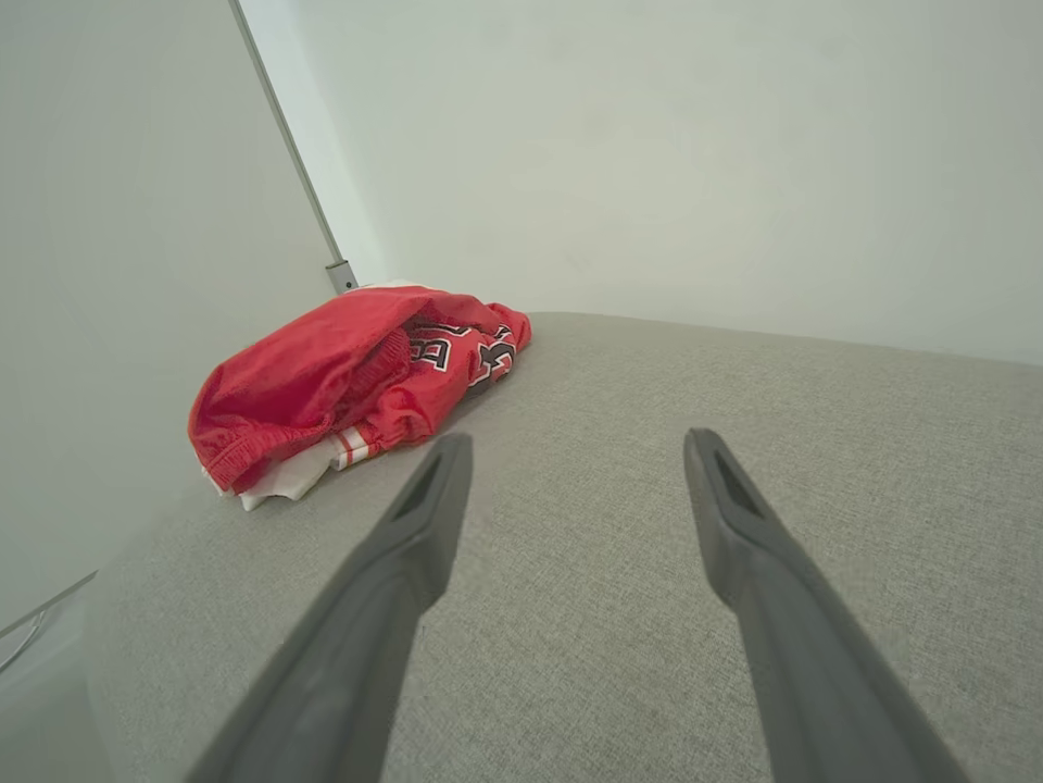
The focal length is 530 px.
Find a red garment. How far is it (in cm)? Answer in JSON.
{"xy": [372, 365], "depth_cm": 36.2}
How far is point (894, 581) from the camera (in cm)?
19.9
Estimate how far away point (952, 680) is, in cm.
16.6
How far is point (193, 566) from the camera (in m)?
0.343
